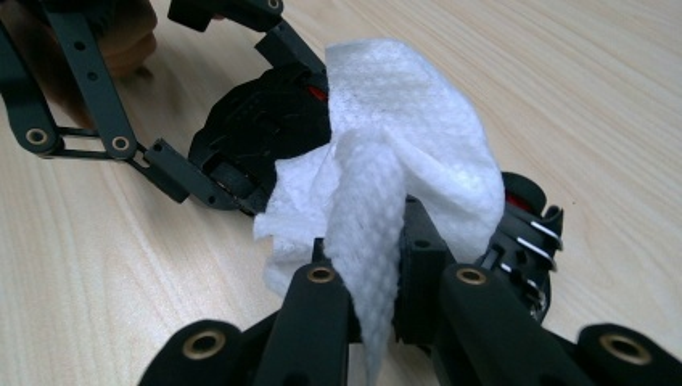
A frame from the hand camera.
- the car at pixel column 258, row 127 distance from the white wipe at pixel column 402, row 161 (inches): 2.9
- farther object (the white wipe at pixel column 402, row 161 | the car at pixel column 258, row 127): car
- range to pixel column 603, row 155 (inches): 6.9
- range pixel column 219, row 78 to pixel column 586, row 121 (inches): 8.2
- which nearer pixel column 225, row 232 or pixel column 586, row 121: pixel column 225, row 232
